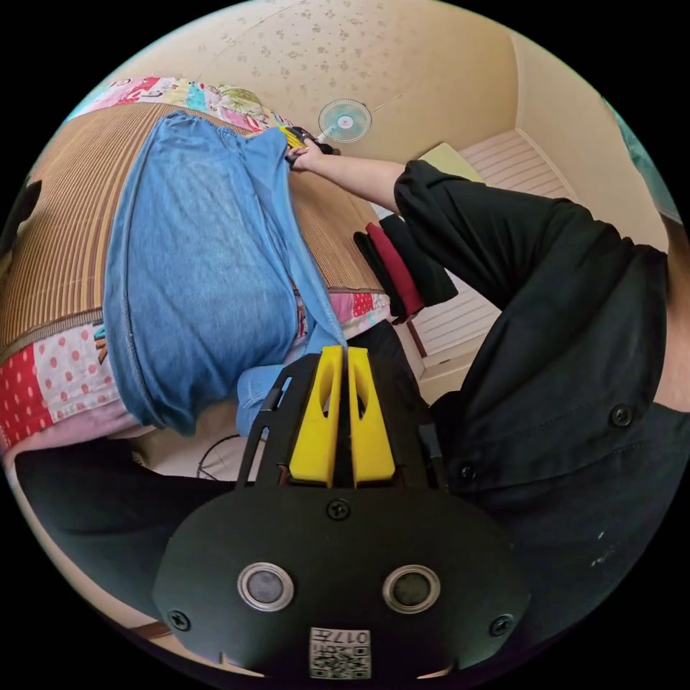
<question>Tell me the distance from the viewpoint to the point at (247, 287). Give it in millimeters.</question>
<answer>318 millimetres</answer>
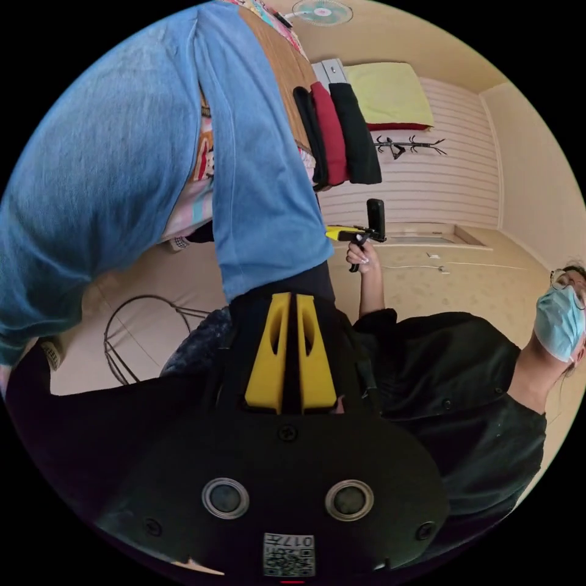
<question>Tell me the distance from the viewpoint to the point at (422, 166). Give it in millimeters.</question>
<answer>1587 millimetres</answer>
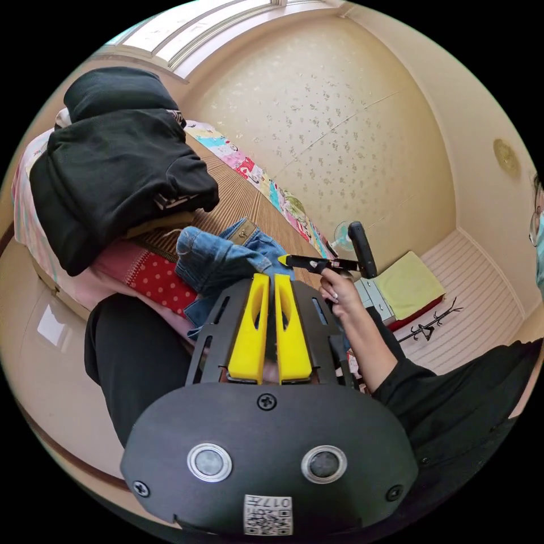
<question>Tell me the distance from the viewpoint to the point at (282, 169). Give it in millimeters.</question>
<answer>1753 millimetres</answer>
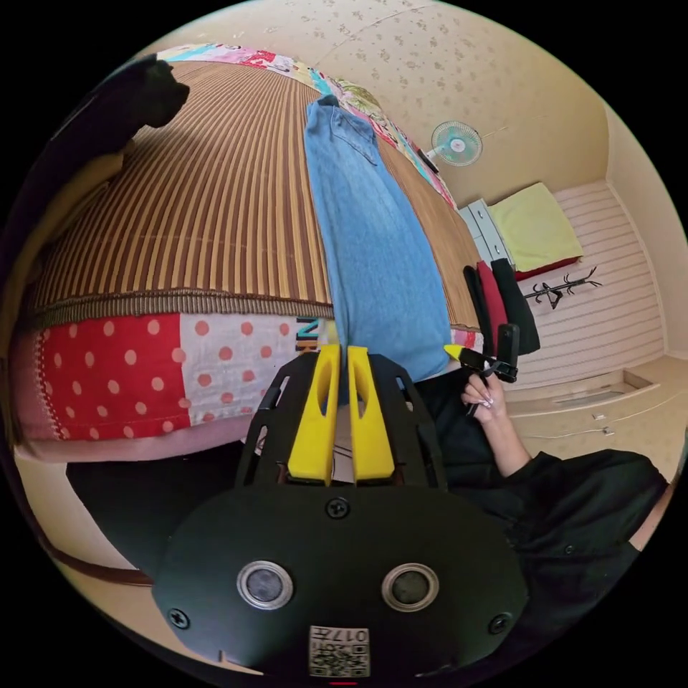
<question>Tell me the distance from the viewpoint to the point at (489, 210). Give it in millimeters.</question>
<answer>1795 millimetres</answer>
